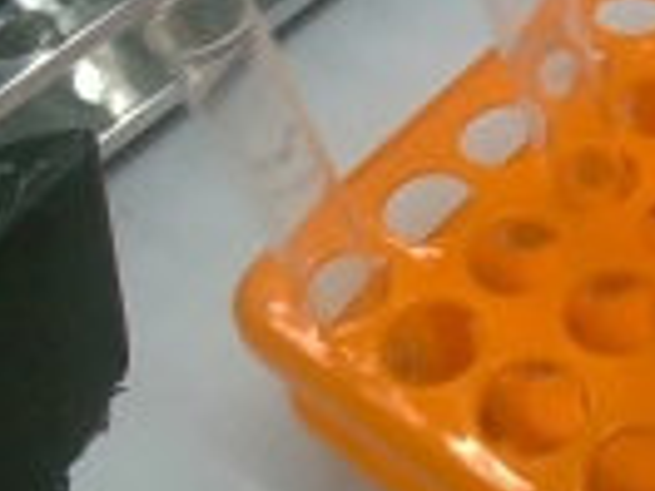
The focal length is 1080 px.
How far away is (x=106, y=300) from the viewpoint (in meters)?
0.10

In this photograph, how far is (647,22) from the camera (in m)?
0.24

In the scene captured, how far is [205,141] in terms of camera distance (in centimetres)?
31.1

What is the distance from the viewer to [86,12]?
0.29m

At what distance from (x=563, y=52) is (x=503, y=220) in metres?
0.04

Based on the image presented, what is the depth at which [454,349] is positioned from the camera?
189 millimetres

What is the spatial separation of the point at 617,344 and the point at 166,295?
0.439 ft

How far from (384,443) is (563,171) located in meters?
0.06

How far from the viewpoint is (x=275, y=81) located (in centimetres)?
15.6

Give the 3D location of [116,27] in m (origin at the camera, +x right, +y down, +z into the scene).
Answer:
(-0.053, -0.057, 0.290)

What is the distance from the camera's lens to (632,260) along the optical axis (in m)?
0.18

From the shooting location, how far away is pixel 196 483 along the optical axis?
9.49 inches

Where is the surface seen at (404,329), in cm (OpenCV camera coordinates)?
(1.4, 1.5, 19.1)

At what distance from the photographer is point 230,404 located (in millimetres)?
252

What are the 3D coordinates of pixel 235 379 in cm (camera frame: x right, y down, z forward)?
(-1.9, 3.0, 25.5)

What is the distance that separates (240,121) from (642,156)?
8.2 centimetres

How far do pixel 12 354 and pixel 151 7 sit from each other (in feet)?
0.74

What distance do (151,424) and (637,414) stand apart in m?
0.12
